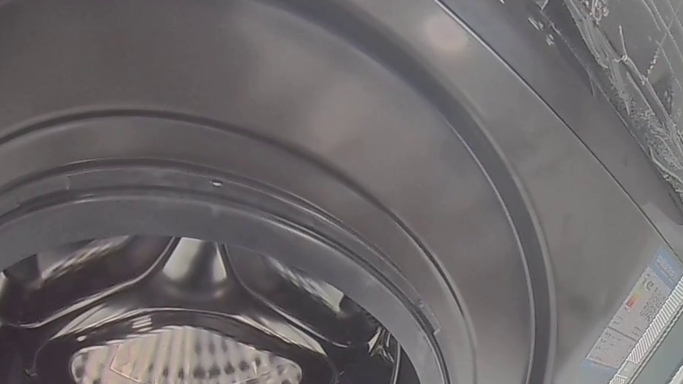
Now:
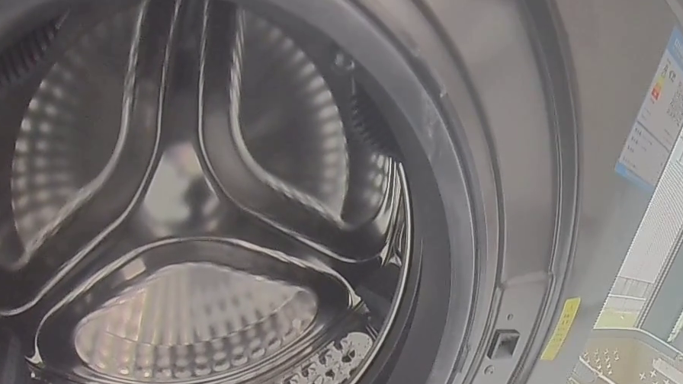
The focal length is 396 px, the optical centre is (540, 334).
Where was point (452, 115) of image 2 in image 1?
[441, 341]
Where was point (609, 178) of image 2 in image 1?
[574, 369]
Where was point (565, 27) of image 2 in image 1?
[553, 266]
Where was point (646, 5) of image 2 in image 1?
[636, 232]
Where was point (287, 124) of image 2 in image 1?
hidden
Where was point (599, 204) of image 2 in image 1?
out of view
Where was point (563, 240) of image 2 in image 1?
out of view
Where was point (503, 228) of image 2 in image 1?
out of view
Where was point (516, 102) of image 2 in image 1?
[499, 324]
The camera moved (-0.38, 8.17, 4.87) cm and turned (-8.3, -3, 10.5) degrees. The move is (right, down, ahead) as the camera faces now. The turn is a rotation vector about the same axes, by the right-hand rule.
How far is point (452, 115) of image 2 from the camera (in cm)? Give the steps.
Match in image 1: (441, 341)
Lens distortion: too large to triangulate
Depth by eye ≈ 16.4 cm
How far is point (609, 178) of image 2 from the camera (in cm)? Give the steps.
Match in image 1: (574, 369)
Lens distortion: too large to triangulate
Depth by eye ≈ 25.4 cm
